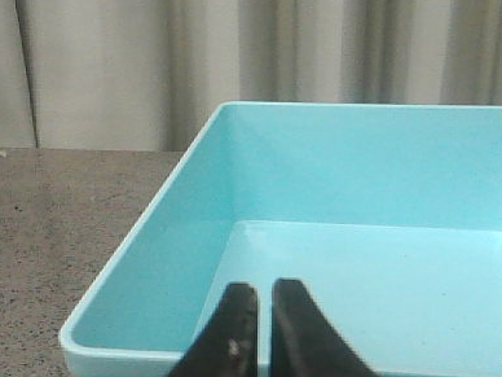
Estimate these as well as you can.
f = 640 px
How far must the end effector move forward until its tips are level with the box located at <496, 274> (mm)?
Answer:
286 millimetres
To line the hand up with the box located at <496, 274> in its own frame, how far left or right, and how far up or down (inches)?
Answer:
right by 6.4 inches and down by 5.7 inches
